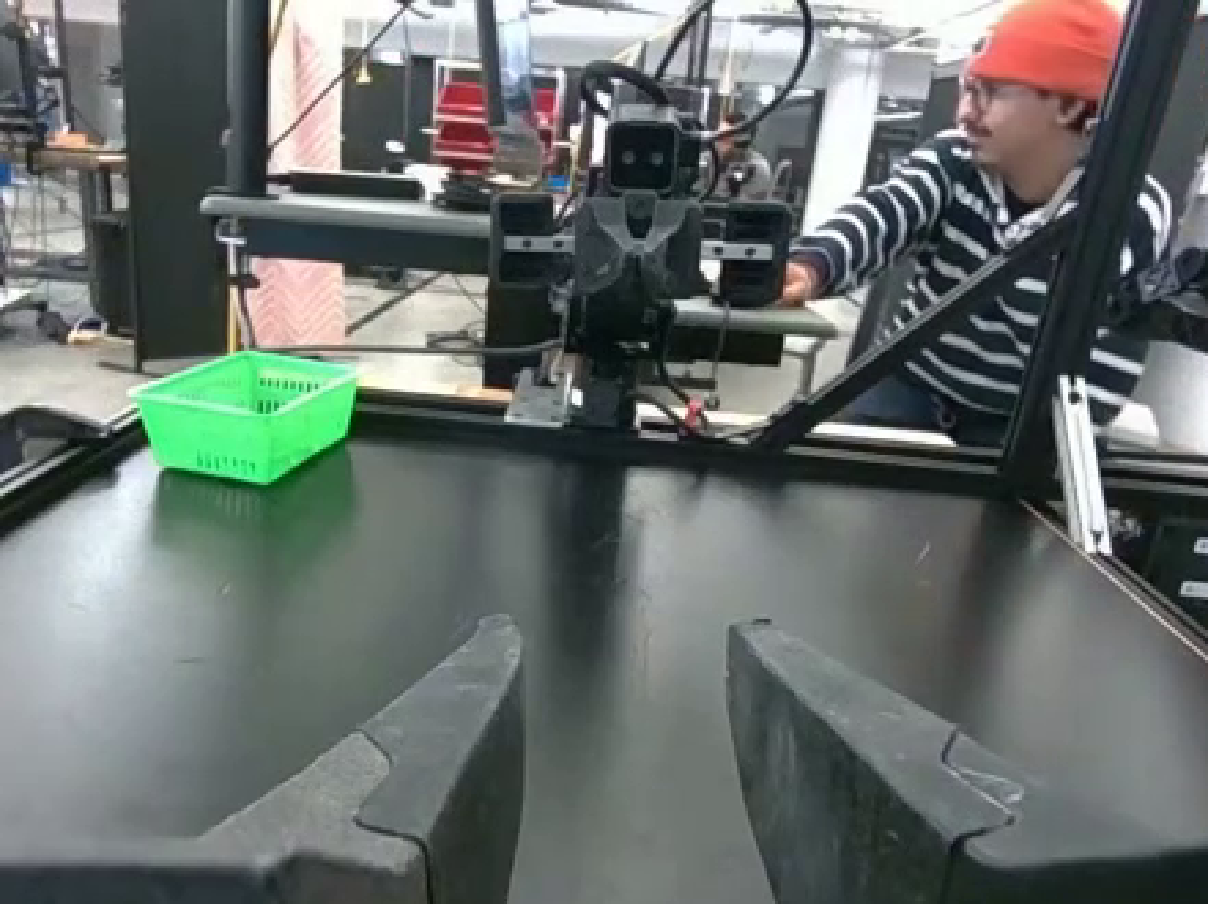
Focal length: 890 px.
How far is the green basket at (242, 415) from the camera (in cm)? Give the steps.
True span ≈ 15.8 cm
Edges: (132, 396), (345, 432)
Apparent span = sqrt((345 - 132)^2 + (432 - 396)^2) = 216 px
Depth = focal length * true span / apparent span = 890 * 15.8 / 216 = 65.1 cm
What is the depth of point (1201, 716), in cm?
45.7
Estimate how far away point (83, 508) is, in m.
0.574
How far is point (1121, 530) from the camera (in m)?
0.763
